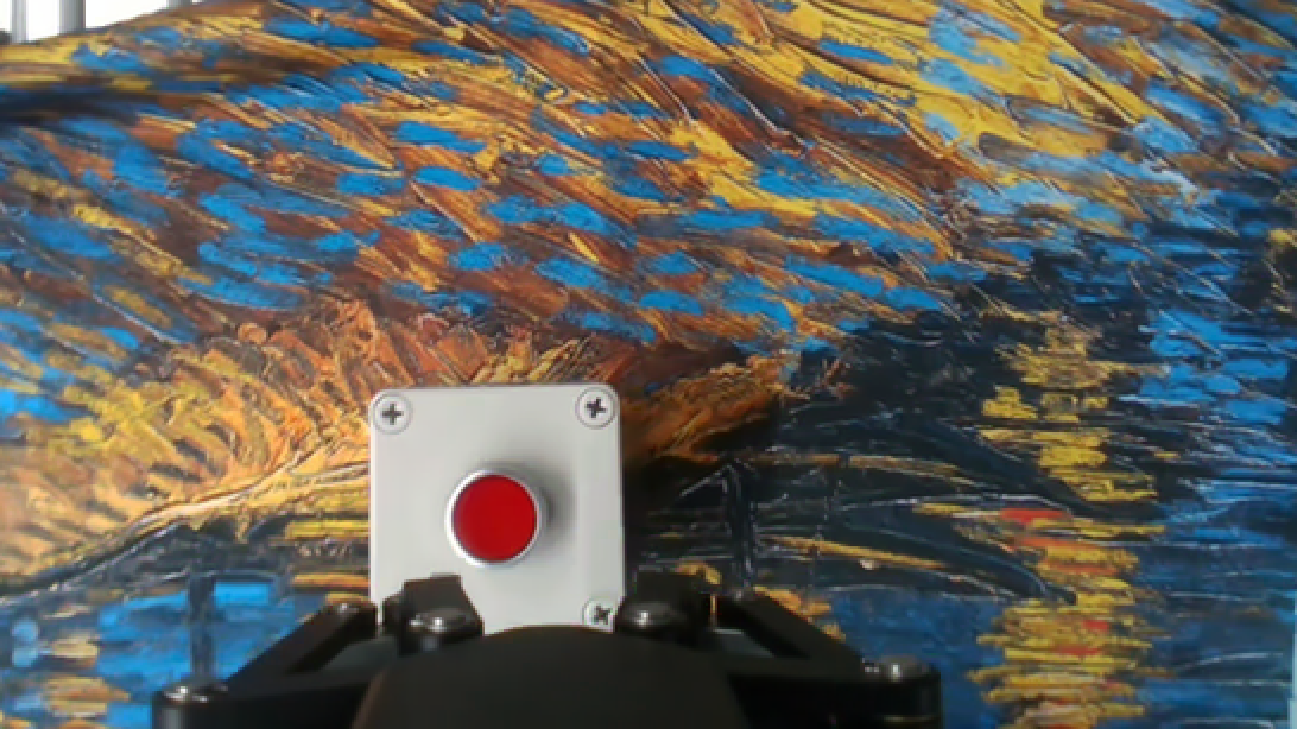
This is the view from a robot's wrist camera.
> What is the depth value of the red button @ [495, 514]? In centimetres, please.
Around 29.7 cm.
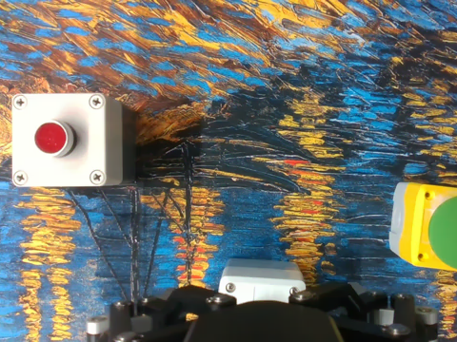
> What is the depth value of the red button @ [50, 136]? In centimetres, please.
Around 32.7 cm.
